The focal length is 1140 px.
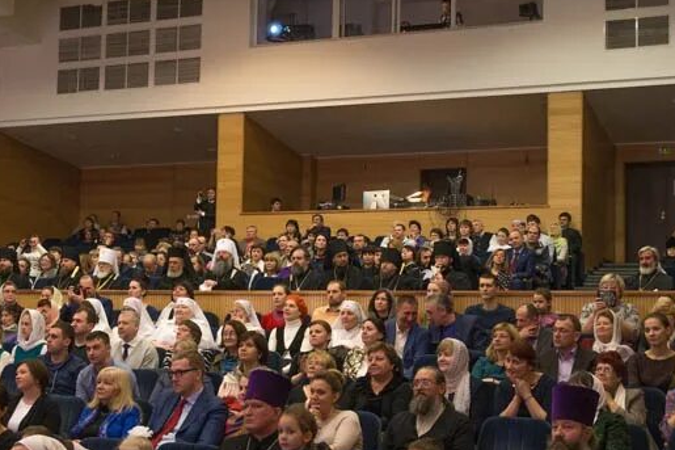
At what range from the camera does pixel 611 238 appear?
55.6ft

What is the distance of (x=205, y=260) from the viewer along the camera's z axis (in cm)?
1228

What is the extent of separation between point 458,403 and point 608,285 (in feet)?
10.00

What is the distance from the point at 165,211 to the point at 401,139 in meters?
4.55

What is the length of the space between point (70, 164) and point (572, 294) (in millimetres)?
11592

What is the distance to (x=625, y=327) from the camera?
7.54 m

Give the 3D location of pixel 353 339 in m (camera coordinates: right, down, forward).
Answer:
(0.11, 0.78, 7.80)

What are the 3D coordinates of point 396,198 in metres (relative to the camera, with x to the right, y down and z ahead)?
(0.81, -0.36, 16.13)

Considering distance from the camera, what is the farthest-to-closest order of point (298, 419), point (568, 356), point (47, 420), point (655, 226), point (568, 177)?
1. point (655, 226)
2. point (568, 177)
3. point (568, 356)
4. point (47, 420)
5. point (298, 419)

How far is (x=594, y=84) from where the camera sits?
47.3 feet

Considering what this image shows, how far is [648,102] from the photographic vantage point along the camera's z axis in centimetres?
1509

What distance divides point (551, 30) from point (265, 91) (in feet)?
12.7

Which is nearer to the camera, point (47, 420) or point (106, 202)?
point (47, 420)

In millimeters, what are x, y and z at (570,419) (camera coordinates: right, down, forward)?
(883, 740, 4394)

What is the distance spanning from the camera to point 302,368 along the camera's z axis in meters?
5.91

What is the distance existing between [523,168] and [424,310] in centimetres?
964

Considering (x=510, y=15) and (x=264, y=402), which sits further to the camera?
(x=510, y=15)

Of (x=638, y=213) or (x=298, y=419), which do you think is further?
(x=638, y=213)

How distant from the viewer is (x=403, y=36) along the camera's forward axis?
601 inches

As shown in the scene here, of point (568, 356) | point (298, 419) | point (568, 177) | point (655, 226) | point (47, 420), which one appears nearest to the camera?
point (298, 419)

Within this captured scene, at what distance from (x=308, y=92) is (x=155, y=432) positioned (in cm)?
1037

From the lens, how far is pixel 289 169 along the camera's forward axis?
1770 cm

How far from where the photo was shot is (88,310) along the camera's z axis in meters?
7.47
